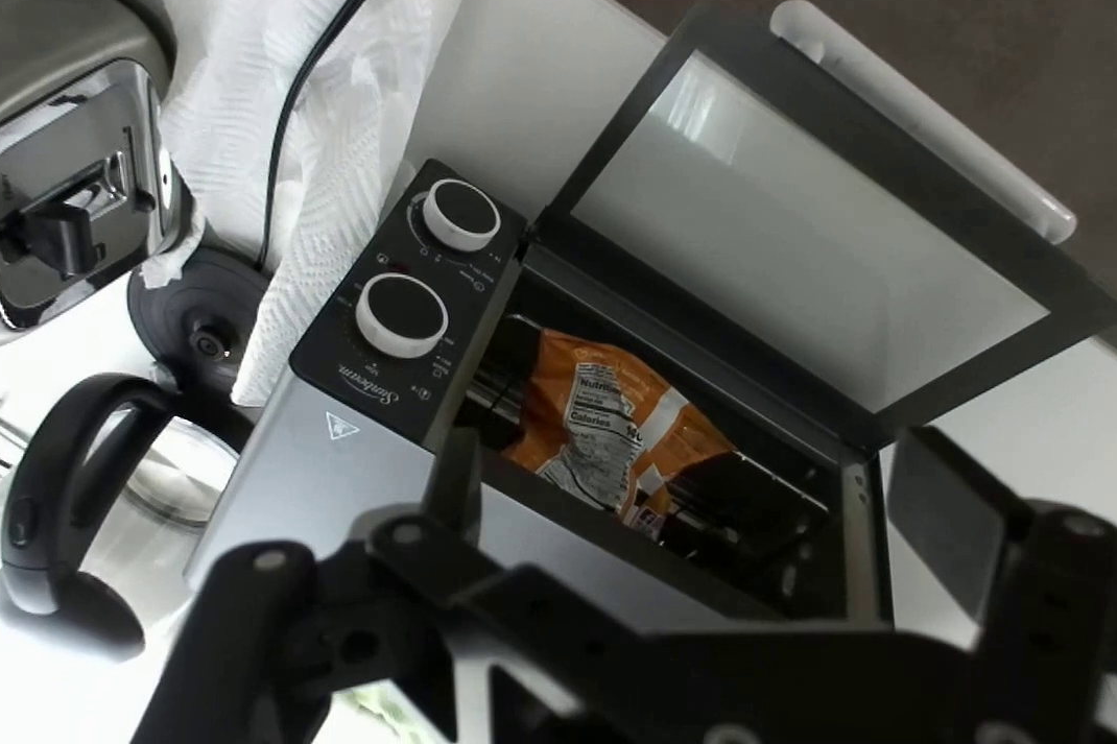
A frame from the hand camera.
The real-world width of the knob @ column 399, row 309 is close to 0.04 meters.
Of the pair the knob @ column 399, row 309 and the orange bag, the one farther out is the orange bag.
